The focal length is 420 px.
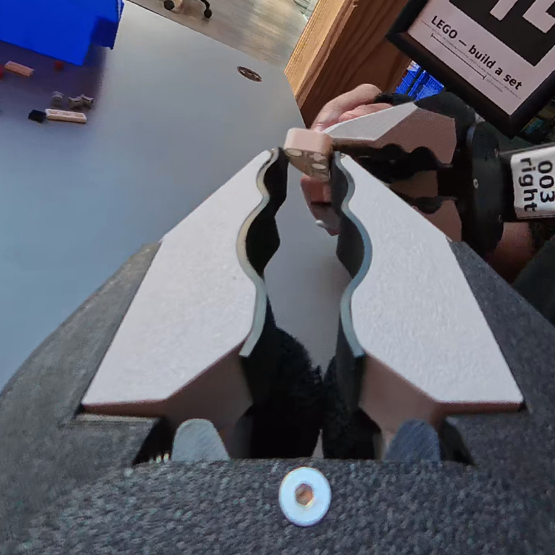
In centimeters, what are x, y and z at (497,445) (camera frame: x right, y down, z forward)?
(3.1, 2.2, 6.1)

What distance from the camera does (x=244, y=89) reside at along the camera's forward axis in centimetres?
47.0

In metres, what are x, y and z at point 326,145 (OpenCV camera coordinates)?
(0.017, -0.046, 0.136)

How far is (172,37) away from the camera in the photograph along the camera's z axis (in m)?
0.482

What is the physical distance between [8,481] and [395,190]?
18.2 centimetres

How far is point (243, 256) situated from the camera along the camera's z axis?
93mm

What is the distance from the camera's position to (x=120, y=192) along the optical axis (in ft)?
0.877

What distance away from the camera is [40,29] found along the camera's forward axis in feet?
1.027

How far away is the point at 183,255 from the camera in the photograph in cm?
9.4

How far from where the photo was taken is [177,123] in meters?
0.353

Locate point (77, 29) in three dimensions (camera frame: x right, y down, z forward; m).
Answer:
(-0.157, -0.199, 0.316)

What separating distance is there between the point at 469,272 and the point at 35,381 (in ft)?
0.264

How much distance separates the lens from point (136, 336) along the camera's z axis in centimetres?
7.9

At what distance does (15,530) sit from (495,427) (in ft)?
0.206

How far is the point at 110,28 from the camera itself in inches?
12.47
